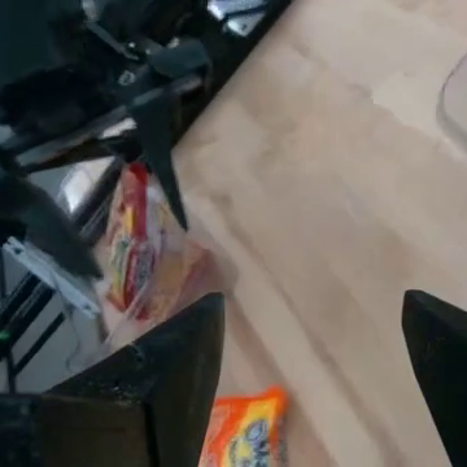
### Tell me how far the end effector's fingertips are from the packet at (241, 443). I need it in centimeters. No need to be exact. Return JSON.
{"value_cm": 27}

